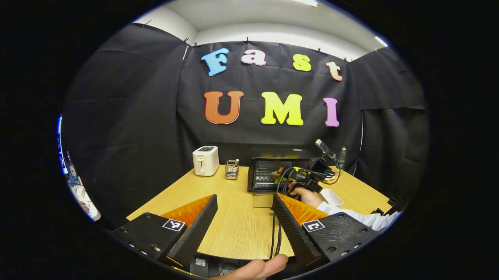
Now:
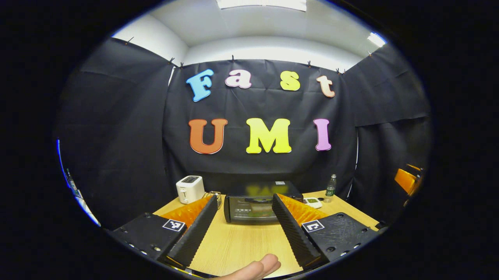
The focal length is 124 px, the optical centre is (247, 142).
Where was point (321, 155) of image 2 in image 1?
[330, 130]
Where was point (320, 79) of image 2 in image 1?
[329, 64]
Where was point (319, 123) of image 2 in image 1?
[329, 101]
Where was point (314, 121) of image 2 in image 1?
[324, 99]
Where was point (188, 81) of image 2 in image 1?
[203, 57]
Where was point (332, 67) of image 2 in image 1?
[340, 55]
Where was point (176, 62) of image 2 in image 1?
[190, 42]
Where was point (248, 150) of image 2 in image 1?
[263, 120]
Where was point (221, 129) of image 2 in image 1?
[237, 100]
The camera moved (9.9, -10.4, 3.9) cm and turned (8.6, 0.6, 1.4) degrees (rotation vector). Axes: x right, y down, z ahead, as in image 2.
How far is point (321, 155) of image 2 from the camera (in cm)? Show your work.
In image 1: (330, 130)
Lens distortion: too large to triangulate
Estimated depth ≈ 84.3 cm
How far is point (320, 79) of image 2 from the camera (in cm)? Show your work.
In image 1: (329, 64)
Lens distortion: too large to triangulate
Estimated depth ≈ 88.4 cm
